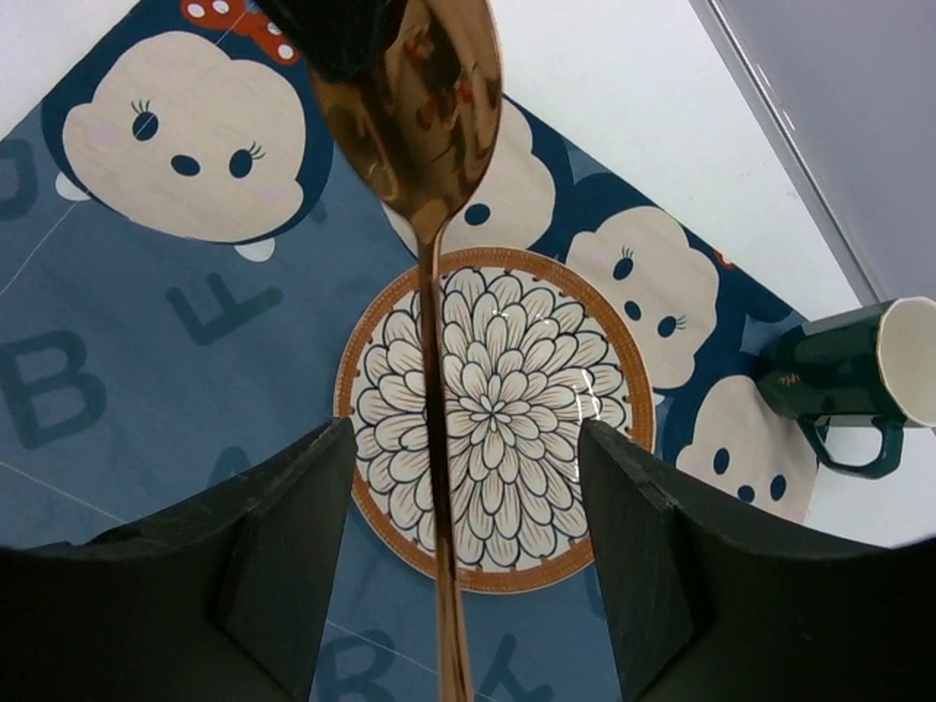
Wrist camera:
To reach where the mug at (853, 369) sits, must the copper spoon at (414, 120) move closer to the camera or farther from the camera? farther
In this wrist-camera shot, is the mug at (853, 369) to the right or the left of the copper spoon at (414, 120)? right
In the image, going from the mug at (853, 369) to the copper spoon at (414, 120), is the direction up or down? up
